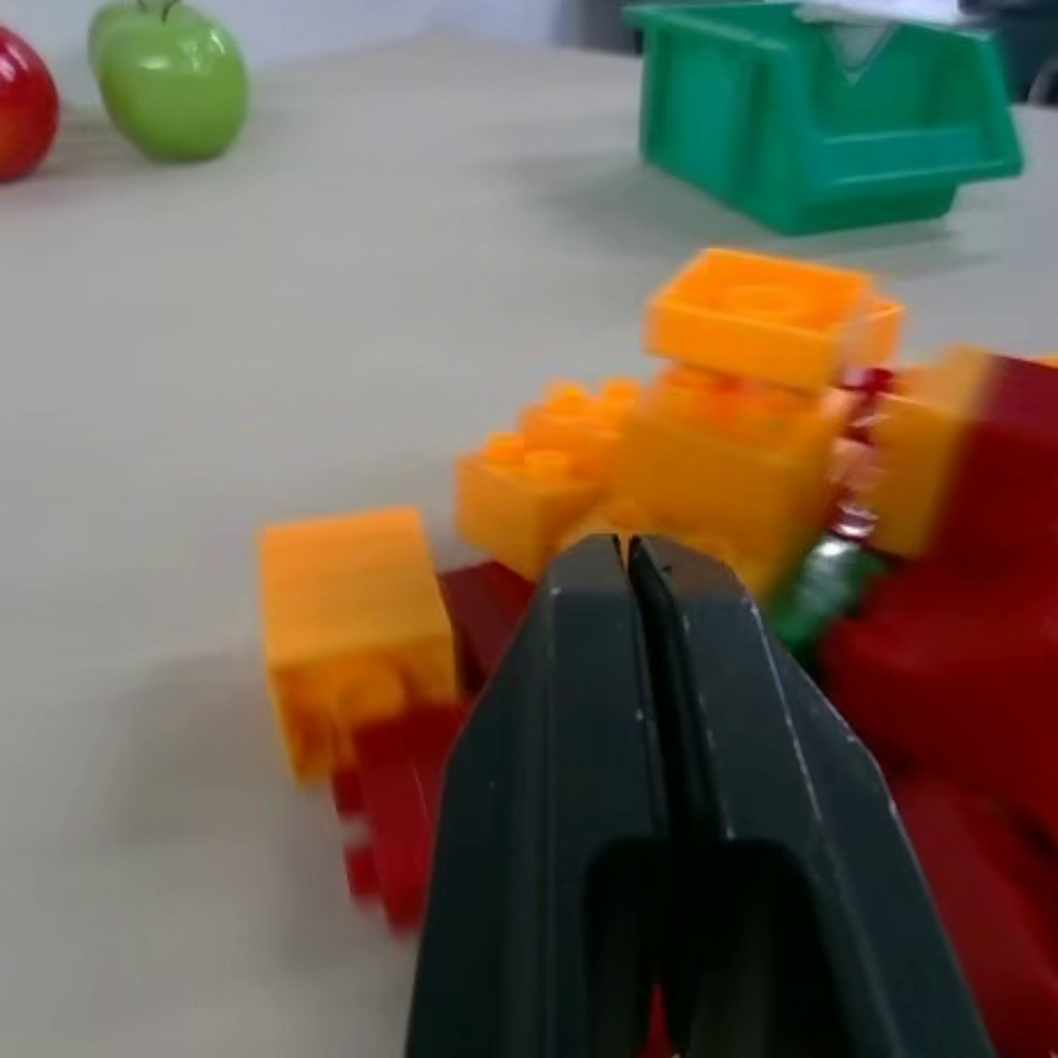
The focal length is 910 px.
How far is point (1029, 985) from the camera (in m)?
0.112
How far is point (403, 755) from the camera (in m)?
0.145
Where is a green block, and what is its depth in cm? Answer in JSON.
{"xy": [808, 136], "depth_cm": 39.0}
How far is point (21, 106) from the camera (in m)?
0.429
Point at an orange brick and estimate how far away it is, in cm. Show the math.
Pixel: (359, 642)
Opposite edges: (264, 657), (448, 626)
Size in the image = √((448 − 264)² + (657 − 626)²) = 187 px
Actual size ≈ 3.0 cm
Distance = focal length × actual size / size in the image = 910 × 3.0 / 187 = 14.6 cm
